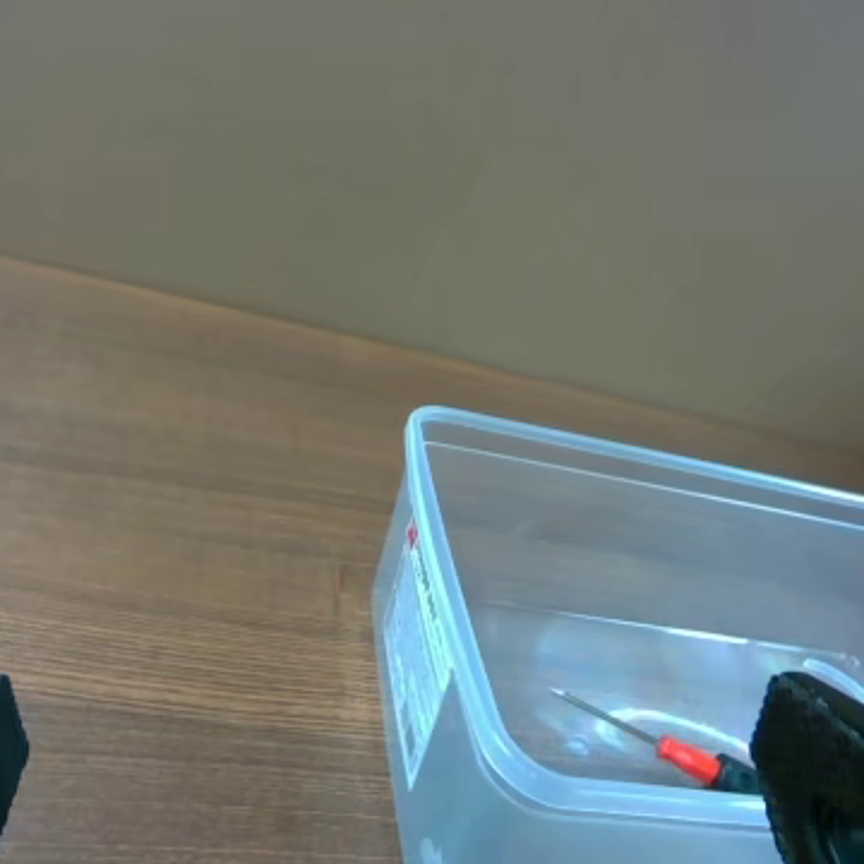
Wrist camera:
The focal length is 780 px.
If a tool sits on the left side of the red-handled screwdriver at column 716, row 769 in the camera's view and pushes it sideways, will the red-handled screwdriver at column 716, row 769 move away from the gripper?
yes
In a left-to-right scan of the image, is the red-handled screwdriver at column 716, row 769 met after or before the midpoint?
after
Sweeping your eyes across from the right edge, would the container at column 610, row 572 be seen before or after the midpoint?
before
